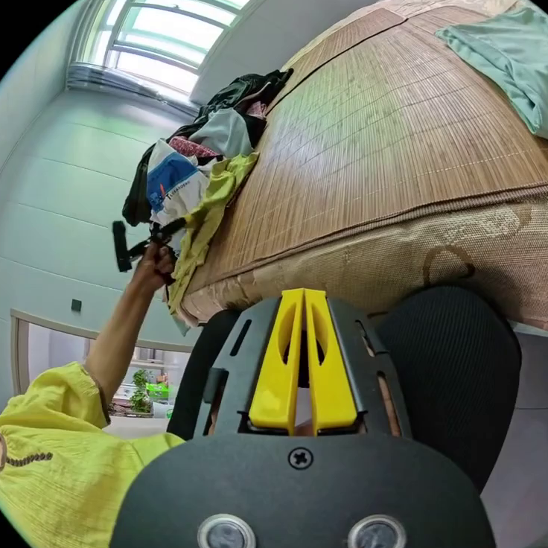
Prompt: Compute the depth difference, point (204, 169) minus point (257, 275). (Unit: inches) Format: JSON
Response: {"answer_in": 15.1}

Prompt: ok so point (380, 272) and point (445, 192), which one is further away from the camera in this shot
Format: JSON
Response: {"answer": "point (380, 272)"}

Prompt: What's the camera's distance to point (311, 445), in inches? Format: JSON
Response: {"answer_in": 1.6}

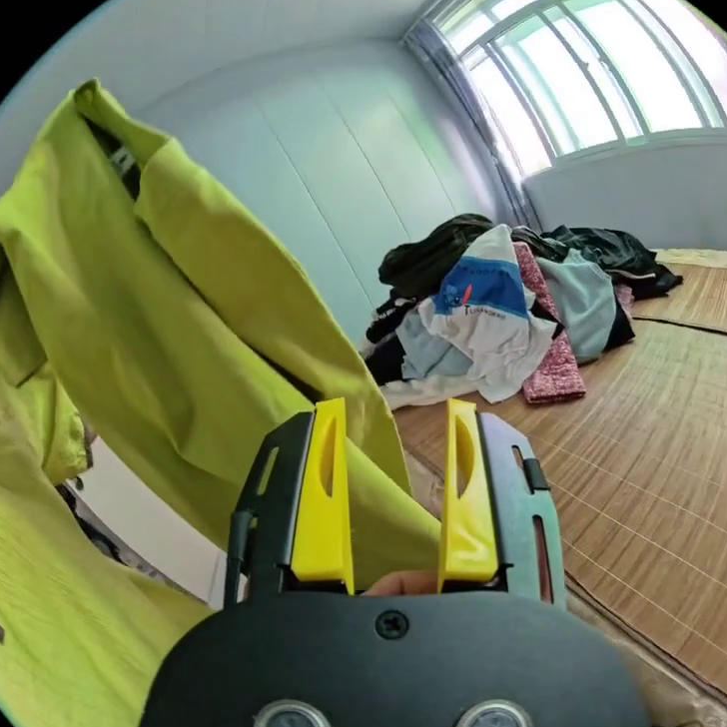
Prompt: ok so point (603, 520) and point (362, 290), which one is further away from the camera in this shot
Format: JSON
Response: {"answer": "point (362, 290)"}

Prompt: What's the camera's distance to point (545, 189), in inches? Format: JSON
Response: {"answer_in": 79.1}

